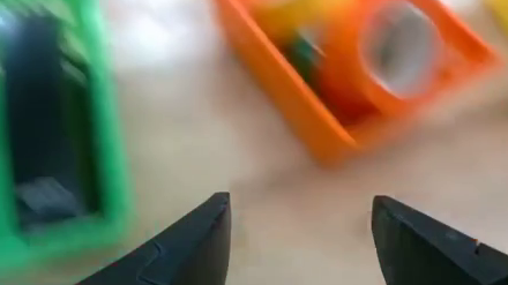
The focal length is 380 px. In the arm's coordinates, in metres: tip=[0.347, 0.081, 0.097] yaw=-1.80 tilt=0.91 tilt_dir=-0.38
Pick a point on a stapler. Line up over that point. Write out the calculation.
Stapler: pixel (38, 107)
Going straight down, the gripper lands at: (253, 280)
Offset right in the image ≈ -0.110 m
Offset up in the image ≈ 0.066 m
Image right, in the arm's axes = (cos(yaw), sin(yaw)) = (cos(-1.80), sin(-1.80)) = (-0.227, -0.974)
Image up, in the arm's axes = (-sin(yaw), cos(yaw)) = (0.974, -0.227)
Move = offset right × image right + offset up × image up = -0.110 × (-0.227, -0.974) + 0.066 × (0.974, -0.227) = (0.089, 0.092) m
Target = tip + move = (0.347, 0.081) + (0.089, 0.092) = (0.436, 0.173) m
Length of the move = √(0.089² + 0.092²) = 0.128 m
Lined up already (within 0.02 m)? 0.128 ≥ 0.02, so no
